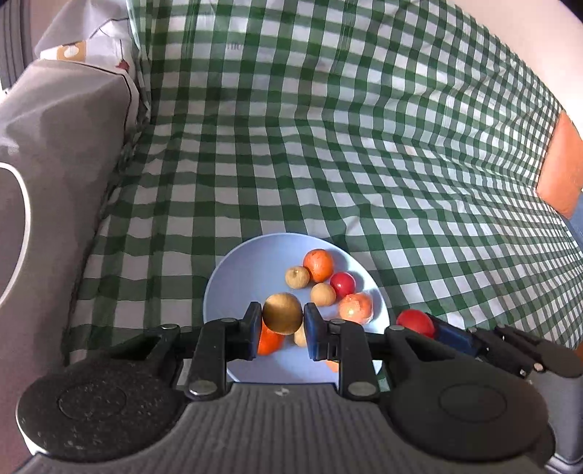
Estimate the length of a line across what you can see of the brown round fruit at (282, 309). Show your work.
Real span ≈ 2.1 cm
Edge pixels: (282, 293), (282, 334)
Span in the image = 334 − 293 = 41 px
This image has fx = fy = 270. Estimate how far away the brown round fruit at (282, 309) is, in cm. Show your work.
Distance = focal length × real span / span in the image = 270 × 2.1 / 41 = 13.8 cm
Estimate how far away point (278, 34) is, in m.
0.388
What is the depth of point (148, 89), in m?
0.361
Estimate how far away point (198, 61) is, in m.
0.389
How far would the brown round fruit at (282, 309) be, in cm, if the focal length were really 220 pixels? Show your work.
Distance = focal length × real span / span in the image = 220 × 2.1 / 41 = 11.3 cm
